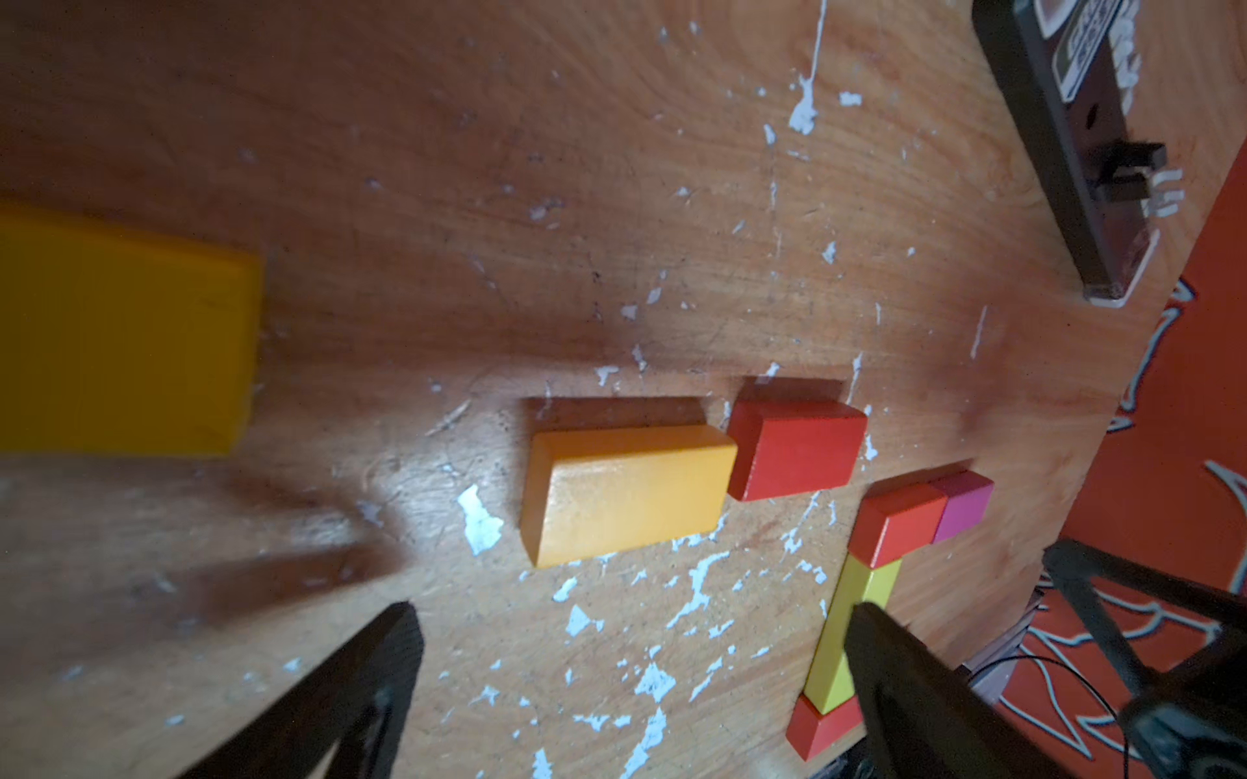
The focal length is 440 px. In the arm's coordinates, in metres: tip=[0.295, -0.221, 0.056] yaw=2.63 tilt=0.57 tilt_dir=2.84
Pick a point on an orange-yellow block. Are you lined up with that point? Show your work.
Orange-yellow block: at (627, 496)
Spot straight below the gripper: (585, 558)
Error right in the image ≈ 0.012 m
Error up in the image ≈ 0.014 m
Image right, in the arm's axes = (cos(yaw), sin(yaw)) = (cos(2.63), sin(2.63)) = (-0.872, 0.490)
Image up, in the arm's axes = (-sin(yaw), cos(yaw)) = (-0.490, -0.872)
Move = error right * image right + error up * image up = 0.012 * (-0.872, 0.490) + 0.014 * (-0.490, -0.872) = (-0.017, -0.006) m
New position = tip + move = (0.295, -0.221) + (-0.017, -0.006) = (0.278, -0.227) m
Distance to move = sqrt((-0.017)^2 + (-0.006)^2) = 0.018 m
Lined up (within 0.02 m)? 0.018 < 0.02, so yes
